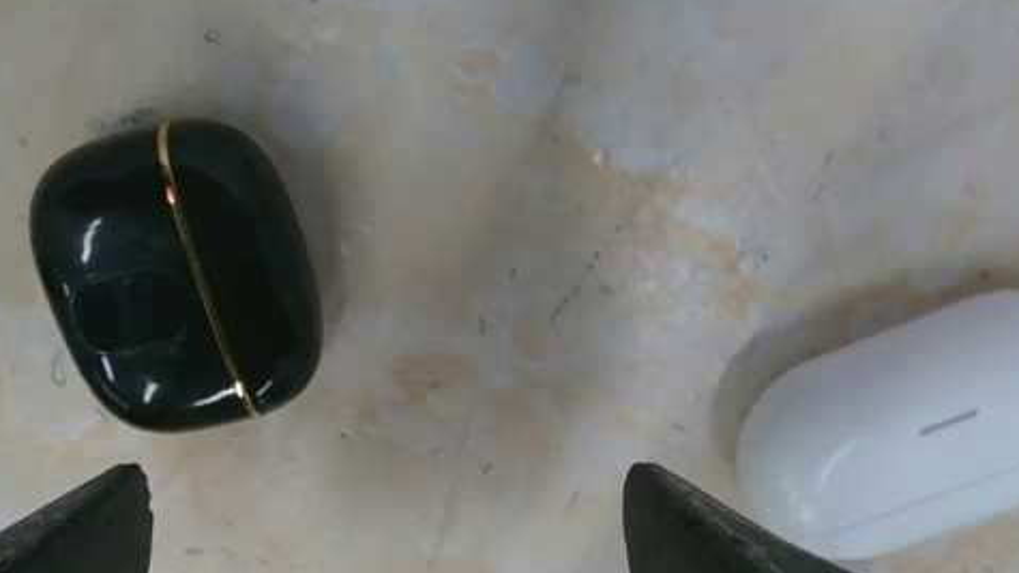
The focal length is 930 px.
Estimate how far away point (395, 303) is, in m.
0.18
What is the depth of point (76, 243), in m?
0.15
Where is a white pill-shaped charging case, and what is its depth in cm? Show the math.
Pixel: (955, 417)
Edge pixels: (901, 324), (970, 525)
Size in the image = √((970 − 901)² + (525 − 324)²) = 213 px
True size ≈ 3.8 cm
Distance from the camera = focal length × true size / size in the image = 930 × 3.8 / 213 = 16.6 cm
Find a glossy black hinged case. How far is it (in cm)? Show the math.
Pixel: (166, 234)
Edge pixels: (130, 134), (226, 421)
Size in the image = √((226 − 130)² + (421 − 134)²) = 303 px
True size ≈ 5.0 cm
Distance from the camera = focal length × true size / size in the image = 930 × 5.0 / 303 = 15.3 cm
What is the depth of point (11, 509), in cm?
19.4
